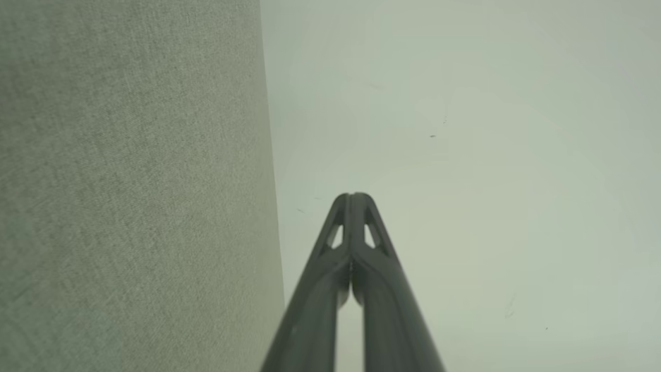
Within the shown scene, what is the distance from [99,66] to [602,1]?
568mm

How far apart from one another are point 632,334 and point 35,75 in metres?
1.01

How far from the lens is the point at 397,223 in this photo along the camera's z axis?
2.176 ft

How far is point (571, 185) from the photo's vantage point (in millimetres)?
555

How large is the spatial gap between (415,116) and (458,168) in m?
0.12

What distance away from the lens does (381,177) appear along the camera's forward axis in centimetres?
62.0

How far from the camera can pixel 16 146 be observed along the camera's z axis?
0.358 feet

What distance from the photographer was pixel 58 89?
0.12 m

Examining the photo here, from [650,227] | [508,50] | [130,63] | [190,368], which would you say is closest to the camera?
[130,63]

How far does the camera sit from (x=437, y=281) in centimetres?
69.1

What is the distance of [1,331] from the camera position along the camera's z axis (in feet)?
0.37

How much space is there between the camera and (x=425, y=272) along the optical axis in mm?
695

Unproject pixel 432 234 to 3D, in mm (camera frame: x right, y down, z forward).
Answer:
(195, 94, 663)

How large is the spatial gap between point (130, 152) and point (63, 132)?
34mm

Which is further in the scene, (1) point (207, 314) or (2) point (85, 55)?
(1) point (207, 314)

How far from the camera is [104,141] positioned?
5.58 inches

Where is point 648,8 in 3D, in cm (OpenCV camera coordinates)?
(41.8, -23.3, 40.3)

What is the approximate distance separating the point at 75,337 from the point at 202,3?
0.595ft

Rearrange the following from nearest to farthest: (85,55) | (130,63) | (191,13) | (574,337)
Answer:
(85,55)
(130,63)
(191,13)
(574,337)

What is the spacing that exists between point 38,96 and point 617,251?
0.81 metres

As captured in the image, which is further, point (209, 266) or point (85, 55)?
point (209, 266)

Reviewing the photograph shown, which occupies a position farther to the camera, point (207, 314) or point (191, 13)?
point (207, 314)

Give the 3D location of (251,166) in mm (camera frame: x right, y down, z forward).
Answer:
(-75, -19, 325)
